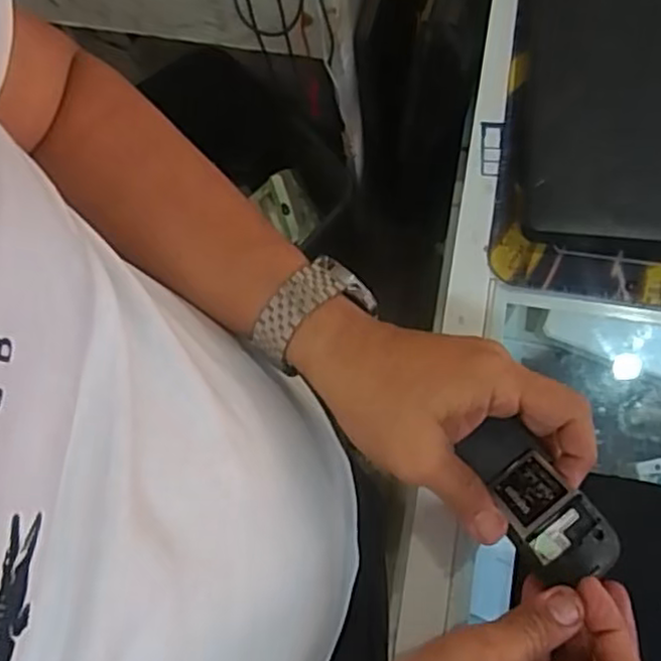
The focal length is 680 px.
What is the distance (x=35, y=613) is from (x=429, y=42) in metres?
0.872

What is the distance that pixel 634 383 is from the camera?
1.835ft

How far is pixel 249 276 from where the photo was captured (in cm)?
35.5

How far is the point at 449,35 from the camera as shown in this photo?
90.7 cm

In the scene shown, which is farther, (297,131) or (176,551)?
(297,131)

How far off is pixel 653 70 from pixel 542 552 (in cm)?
31.7

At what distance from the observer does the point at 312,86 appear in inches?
40.80

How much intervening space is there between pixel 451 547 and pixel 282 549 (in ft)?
0.370

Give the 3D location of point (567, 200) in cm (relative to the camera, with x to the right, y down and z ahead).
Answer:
(14.9, -8.1, 40.7)

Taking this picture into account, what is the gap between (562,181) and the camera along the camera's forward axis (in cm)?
41.0

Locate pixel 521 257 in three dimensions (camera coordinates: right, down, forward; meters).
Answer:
(0.122, -0.046, 0.419)

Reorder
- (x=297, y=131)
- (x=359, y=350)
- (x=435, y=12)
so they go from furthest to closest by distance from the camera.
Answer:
1. (x=297, y=131)
2. (x=435, y=12)
3. (x=359, y=350)

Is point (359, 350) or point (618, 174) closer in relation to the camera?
point (359, 350)

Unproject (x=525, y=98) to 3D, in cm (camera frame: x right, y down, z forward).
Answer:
(13.4, -15.8, 44.7)

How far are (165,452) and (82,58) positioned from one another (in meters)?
0.239

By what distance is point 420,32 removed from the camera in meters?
0.889

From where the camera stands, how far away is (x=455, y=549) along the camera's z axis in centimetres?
38.6

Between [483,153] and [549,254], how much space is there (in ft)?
0.269

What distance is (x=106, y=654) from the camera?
0.835ft

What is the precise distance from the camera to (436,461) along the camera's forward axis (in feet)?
1.058

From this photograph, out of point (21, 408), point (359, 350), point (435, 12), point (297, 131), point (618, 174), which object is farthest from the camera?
point (297, 131)

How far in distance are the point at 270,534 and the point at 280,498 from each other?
18mm

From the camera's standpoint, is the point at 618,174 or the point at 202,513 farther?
the point at 618,174
